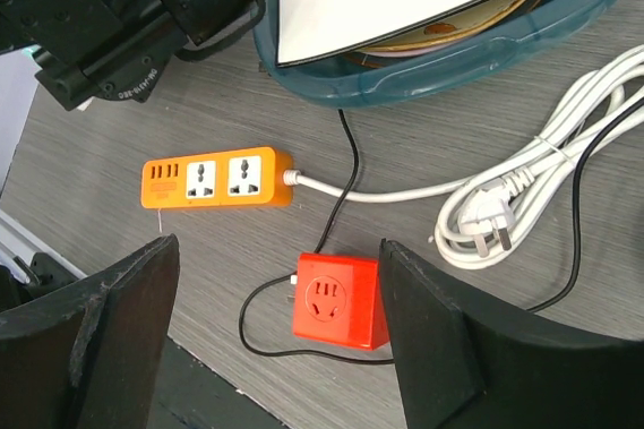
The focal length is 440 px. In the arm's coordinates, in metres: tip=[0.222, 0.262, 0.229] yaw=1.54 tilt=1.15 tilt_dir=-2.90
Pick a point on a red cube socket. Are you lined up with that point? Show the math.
Red cube socket: at (338, 299)
Going straight down, the gripper lands at: (429, 268)
Error right in the image ~ -0.047 m
Error up in the image ~ -0.021 m
Image right, in the arm's axes = (cos(yaw), sin(yaw)) = (cos(1.54), sin(1.54)) = (0.031, 1.000)
Image up, in the arm's axes = (-sin(yaw), cos(yaw)) = (-1.000, 0.031)
Move = error right * image right + error up * image up = -0.047 * (0.031, 1.000) + (-0.021) * (-1.000, 0.031) = (0.020, -0.048) m
New position = tip + move = (0.222, 0.262) + (0.020, -0.048) = (0.242, 0.214) m
Length of the move = sqrt(0.020**2 + (-0.048)**2) = 0.052 m
Lined up (within 0.02 m)? 0.052 >= 0.02, so no
